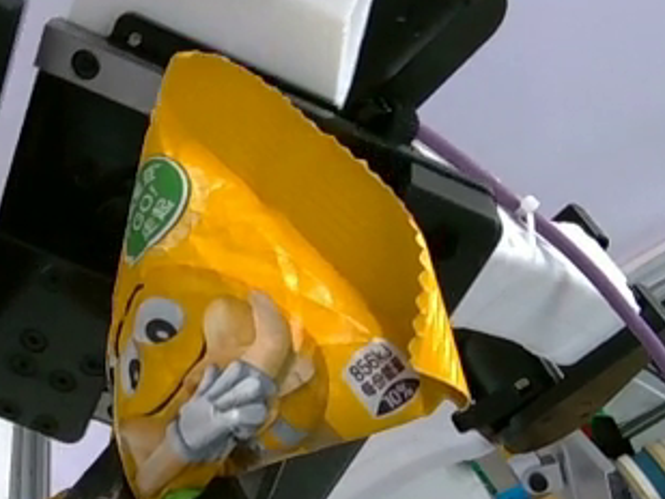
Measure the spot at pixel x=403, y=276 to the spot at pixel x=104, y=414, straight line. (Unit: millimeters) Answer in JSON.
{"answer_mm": 113}
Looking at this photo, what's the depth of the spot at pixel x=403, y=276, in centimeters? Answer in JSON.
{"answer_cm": 11.9}
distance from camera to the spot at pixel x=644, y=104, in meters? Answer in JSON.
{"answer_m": 0.753}
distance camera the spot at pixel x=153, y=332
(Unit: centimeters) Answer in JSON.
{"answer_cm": 11.7}
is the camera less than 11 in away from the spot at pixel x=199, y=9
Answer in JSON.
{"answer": true}
